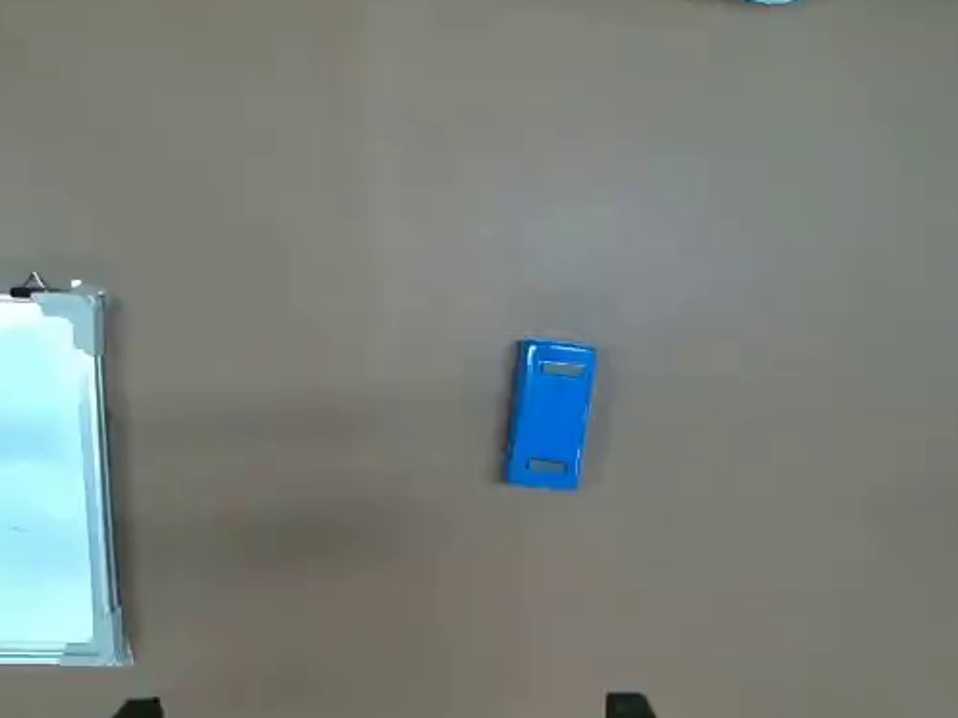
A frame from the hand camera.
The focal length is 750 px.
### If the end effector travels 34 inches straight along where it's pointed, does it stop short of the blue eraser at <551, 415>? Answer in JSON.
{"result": false}

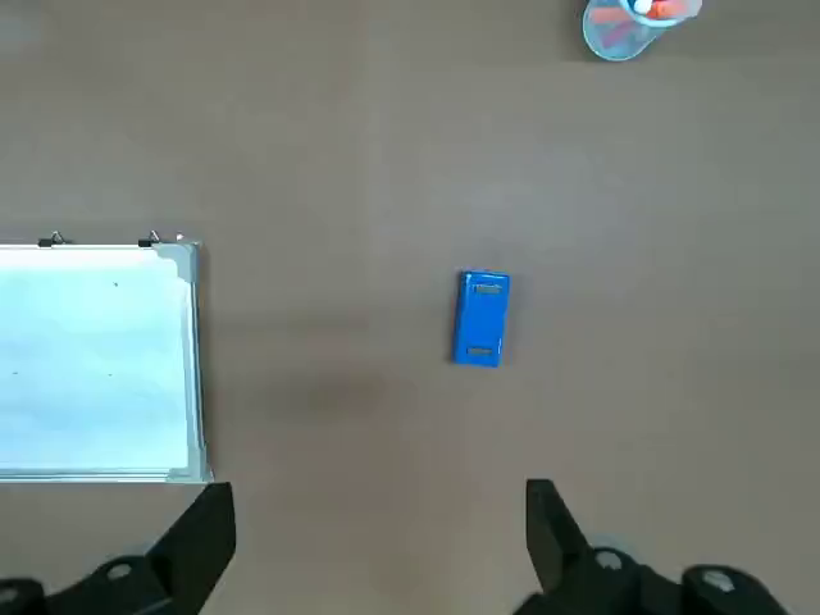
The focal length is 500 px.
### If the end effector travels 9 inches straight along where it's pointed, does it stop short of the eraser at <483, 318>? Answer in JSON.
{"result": true}

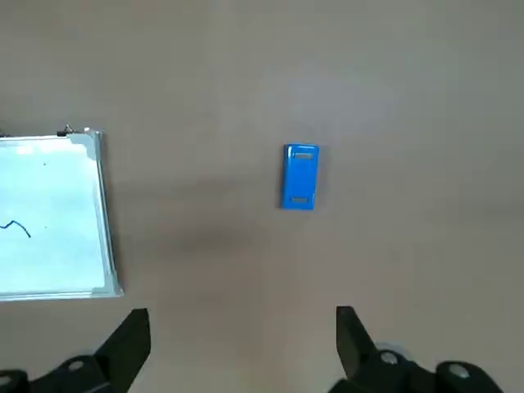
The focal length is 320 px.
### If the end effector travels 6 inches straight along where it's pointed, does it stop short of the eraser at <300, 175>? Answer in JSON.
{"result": true}

